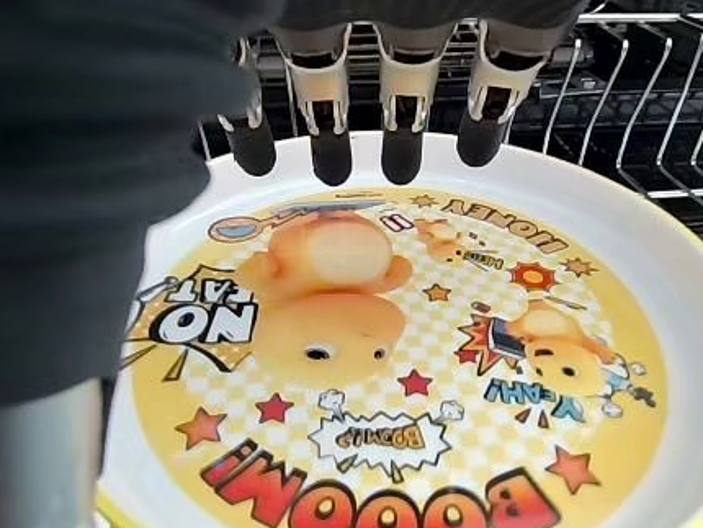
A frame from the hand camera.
Let me know the depth of pixel 512,393. I need it in cm. Round it.
Answer:
approximately 13 cm
In terms of depth, which comes first from the camera: pixel 434,419 or pixel 43,136?
Answer:
pixel 43,136
Tell me the distance from the camera to pixel 79,407. I need it in cm. Round it.
Answer:
approximately 6 cm
How do pixel 252,161 and pixel 223,8 compare, which is closer to the camera?
Answer:
pixel 223,8
Estimate the camera's range to pixel 301,442. I need it in cm. Round it.
Answer:
approximately 11 cm
In three-dimensional space, how far apart are pixel 252,161 and pixel 512,393 in cm? Round it.
Answer:
approximately 12 cm
